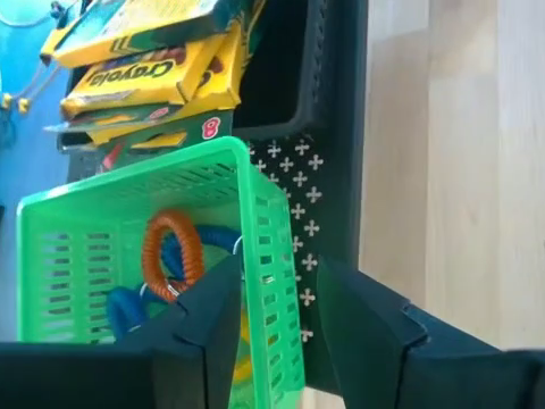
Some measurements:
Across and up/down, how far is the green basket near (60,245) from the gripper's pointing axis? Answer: 4.2 inches to the left and 1.2 inches down
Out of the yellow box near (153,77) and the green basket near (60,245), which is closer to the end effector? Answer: yellow box
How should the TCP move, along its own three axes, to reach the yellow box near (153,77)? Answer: 1.8 inches to the left, 2.1 inches up and 2.3 inches forward
